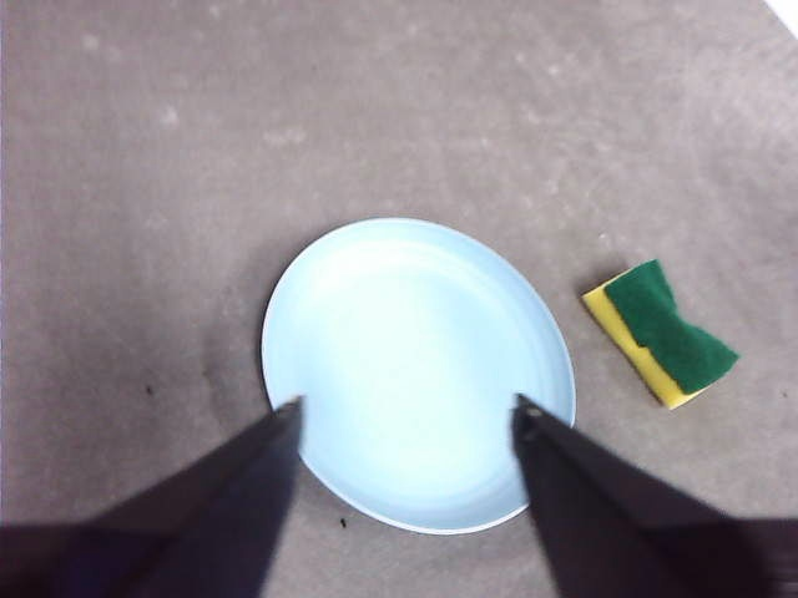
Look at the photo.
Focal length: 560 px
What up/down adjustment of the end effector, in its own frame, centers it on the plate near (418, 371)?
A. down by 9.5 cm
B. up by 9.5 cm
A
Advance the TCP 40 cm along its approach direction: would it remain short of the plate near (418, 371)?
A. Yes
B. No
B
